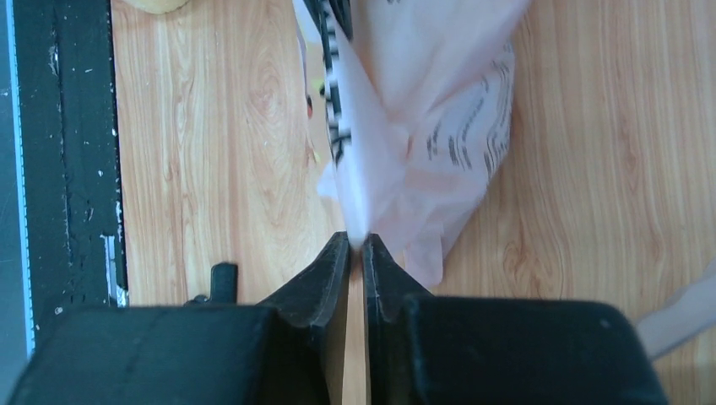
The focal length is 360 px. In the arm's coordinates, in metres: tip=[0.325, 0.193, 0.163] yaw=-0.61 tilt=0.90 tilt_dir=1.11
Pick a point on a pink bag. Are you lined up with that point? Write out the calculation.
Pink bag: pixel (421, 73)
Where the gripper would land, going straight down: (382, 224)
Error right in the image ≈ 0.033 m
Error up in the image ≈ 0.071 m
Image right, in the arm's axes = (cos(yaw), sin(yaw)) = (cos(-0.61), sin(-0.61)) = (0.820, -0.573)
Image up, in the arm's axes = (-sin(yaw), cos(yaw)) = (0.573, 0.820)
Move = error right × image right + error up × image up = 0.033 × (0.820, -0.573) + 0.071 × (0.573, 0.820) = (0.068, 0.039) m
Target = tip + move = (0.325, 0.193) + (0.068, 0.039) = (0.393, 0.232) m
Length of the move = √(0.068² + 0.039²) = 0.078 m
Lined up (within 0.02 m)? 0.078 ≥ 0.02, so no
